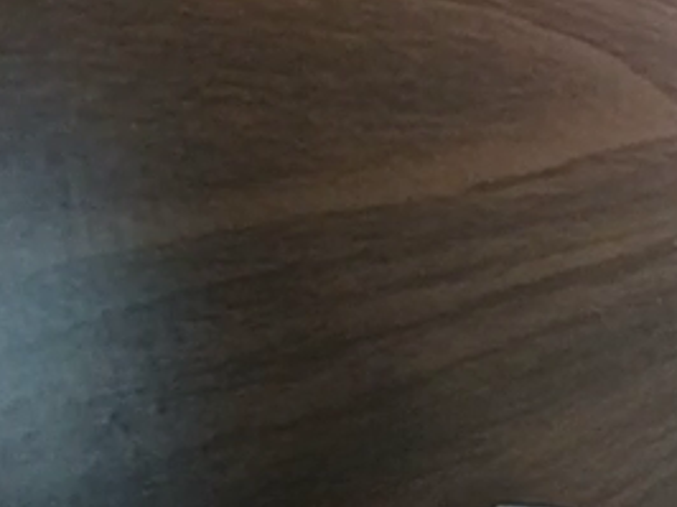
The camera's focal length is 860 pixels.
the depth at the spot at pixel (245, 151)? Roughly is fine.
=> approximately 11 centimeters
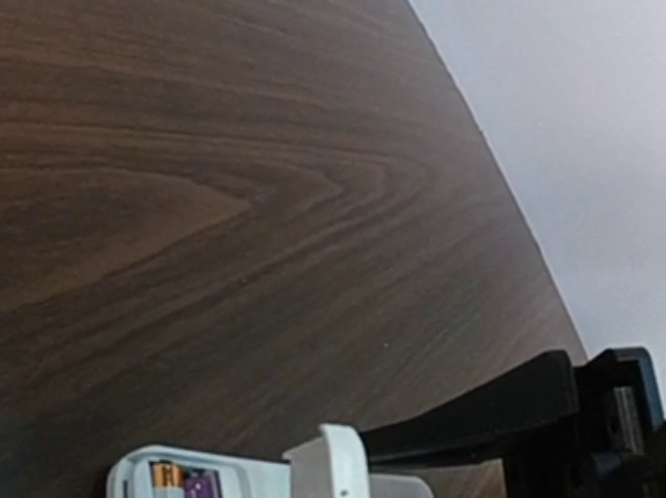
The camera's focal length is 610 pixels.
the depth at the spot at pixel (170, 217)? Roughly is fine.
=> approximately 19 centimeters
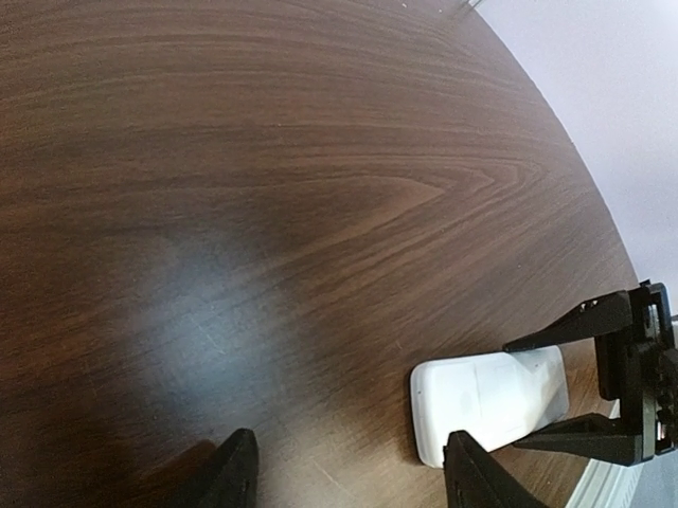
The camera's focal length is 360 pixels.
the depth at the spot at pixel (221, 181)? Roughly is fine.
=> approximately 16 centimeters
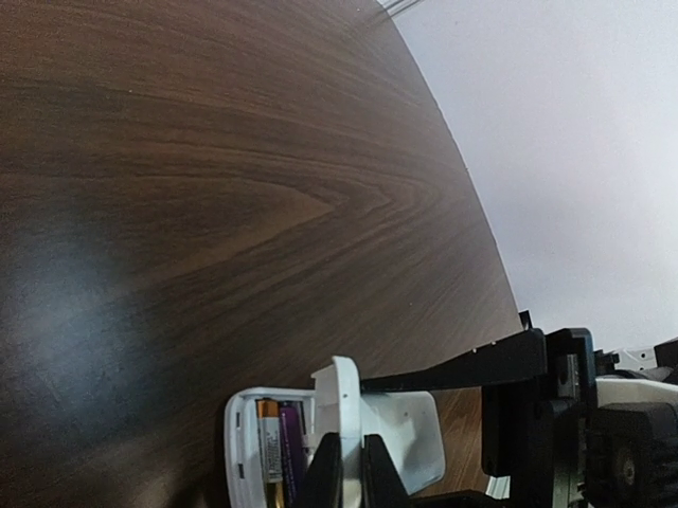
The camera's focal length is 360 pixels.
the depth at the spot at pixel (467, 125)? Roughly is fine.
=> approximately 63 centimeters
